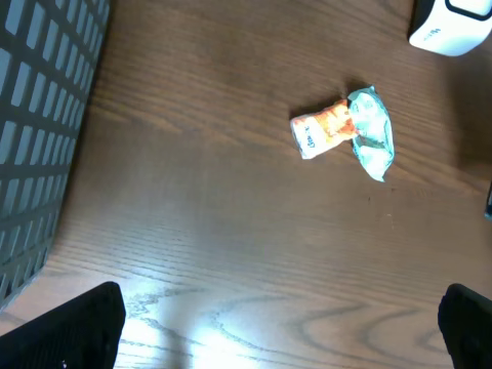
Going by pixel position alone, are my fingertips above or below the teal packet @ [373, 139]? below
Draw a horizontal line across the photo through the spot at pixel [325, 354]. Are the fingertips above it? yes
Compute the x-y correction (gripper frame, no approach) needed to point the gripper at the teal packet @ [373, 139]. 11.6 cm to the right, 5.9 cm down
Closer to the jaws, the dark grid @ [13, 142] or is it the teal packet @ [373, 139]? dark grid
